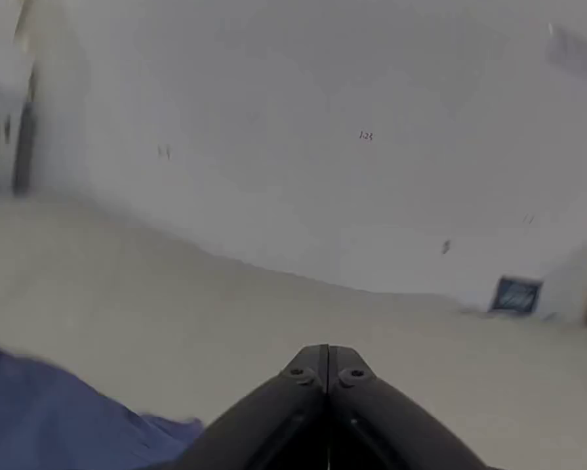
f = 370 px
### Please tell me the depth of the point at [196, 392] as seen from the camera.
Maybe 490mm.

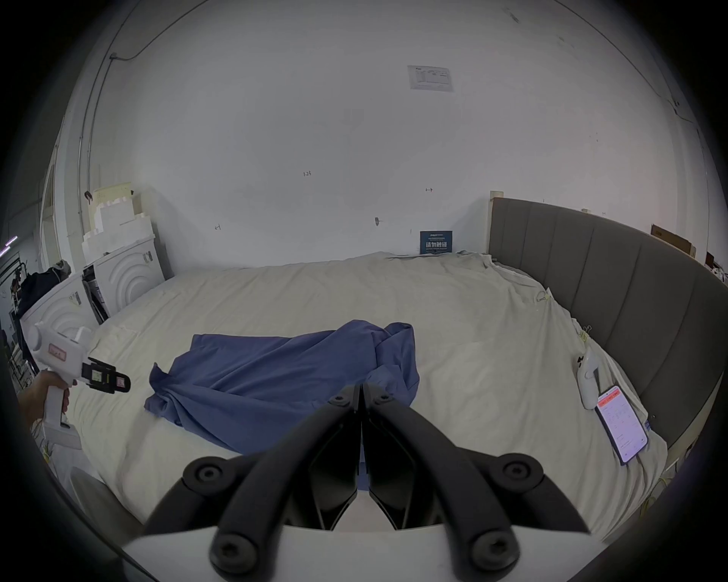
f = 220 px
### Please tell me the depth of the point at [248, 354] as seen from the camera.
Maybe 438mm.

